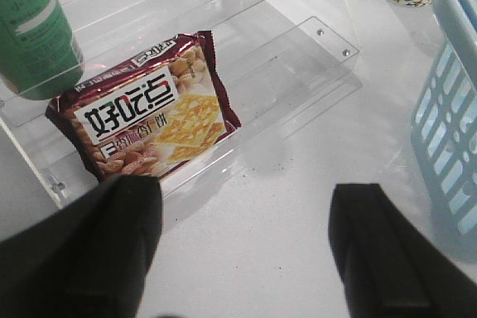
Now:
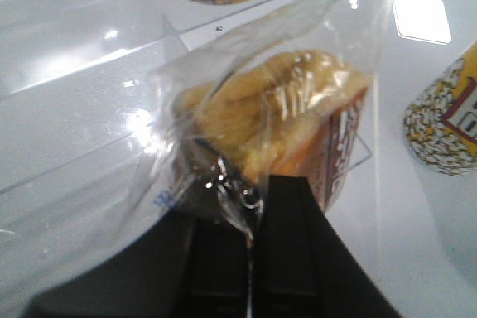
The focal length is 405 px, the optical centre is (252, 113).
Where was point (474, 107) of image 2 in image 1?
out of view
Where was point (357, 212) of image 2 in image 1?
[349, 32]
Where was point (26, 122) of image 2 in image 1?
[140, 12]
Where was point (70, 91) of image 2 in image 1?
out of view
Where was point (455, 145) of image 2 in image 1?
out of view
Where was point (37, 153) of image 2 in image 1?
[148, 24]
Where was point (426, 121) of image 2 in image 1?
out of view
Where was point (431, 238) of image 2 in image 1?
[404, 40]
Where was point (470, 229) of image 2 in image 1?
[434, 33]
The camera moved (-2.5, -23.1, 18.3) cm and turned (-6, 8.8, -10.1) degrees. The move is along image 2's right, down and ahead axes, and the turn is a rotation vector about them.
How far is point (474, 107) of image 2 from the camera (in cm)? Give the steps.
In image 1: out of view, so can't triangulate
Depth by eye: about 31.3 cm
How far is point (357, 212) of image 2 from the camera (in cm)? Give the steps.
In image 1: (349, 32)
Lens distortion: small
With the camera's turn undone = (349, 32) rotated by (6, -8.8, 10.1) degrees = (303, 3)
Shift in y = 3 - 212 = -209 px
Pixels from centre = 3 - 113 = -110 px
Depth = (focal length * move down - pixels from centre * move ahead) / shift = (405 * (-23.1) - (-110) * 18.3) / (-209) = (-9355.5 - (-2013)) / (-209) = -7342.5 / (-209) = 35.1 cm
